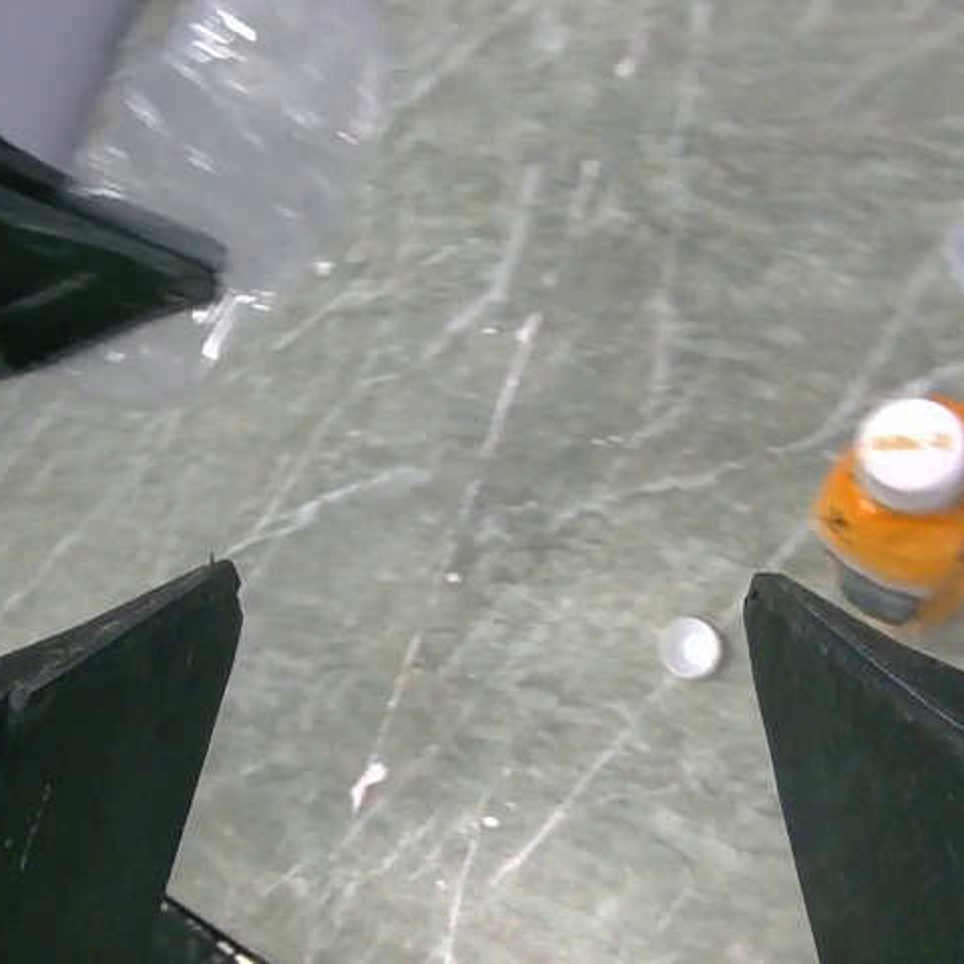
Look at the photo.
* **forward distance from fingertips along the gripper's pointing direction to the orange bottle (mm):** 77
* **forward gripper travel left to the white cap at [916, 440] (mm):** 89
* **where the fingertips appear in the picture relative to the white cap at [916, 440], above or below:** below
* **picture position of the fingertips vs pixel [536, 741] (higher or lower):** higher
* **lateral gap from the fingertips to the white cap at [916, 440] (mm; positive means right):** +120
